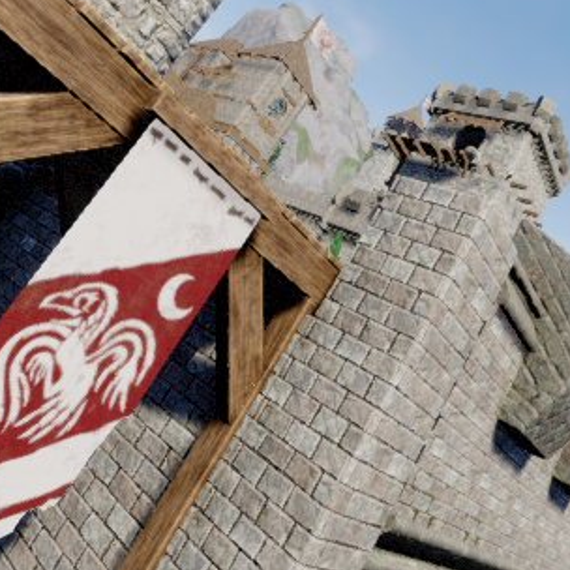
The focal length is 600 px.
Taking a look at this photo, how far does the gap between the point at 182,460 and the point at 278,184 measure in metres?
67.1

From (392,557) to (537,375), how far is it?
2.25 meters

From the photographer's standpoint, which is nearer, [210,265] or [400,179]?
[210,265]

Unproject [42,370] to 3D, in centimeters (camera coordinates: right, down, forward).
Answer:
(-129, 42, 349)

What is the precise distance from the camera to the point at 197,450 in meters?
5.19

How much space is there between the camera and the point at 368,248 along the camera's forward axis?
205 inches

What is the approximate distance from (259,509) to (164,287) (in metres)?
1.93

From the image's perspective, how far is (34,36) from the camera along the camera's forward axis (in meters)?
2.94

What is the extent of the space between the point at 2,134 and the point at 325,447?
120 inches

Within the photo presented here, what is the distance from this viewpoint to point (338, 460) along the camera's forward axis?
4.58 metres

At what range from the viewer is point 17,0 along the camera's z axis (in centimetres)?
283

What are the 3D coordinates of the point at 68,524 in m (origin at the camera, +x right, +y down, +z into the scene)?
(-1.78, 1.93, 5.66)

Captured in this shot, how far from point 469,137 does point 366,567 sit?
5135cm

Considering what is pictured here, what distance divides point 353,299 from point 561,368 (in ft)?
8.60

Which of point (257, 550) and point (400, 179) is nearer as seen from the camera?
point (257, 550)

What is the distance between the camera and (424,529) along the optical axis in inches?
225

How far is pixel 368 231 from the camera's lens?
529cm

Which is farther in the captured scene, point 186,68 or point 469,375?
point 186,68

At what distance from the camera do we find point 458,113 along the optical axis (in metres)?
51.6

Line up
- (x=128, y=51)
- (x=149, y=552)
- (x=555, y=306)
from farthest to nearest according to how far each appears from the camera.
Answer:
(x=555, y=306) > (x=149, y=552) > (x=128, y=51)

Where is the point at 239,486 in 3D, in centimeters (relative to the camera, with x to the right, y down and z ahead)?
(-32, 147, 493)

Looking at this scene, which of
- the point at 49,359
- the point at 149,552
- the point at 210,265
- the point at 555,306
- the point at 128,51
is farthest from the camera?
the point at 555,306

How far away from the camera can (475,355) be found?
18.0 feet
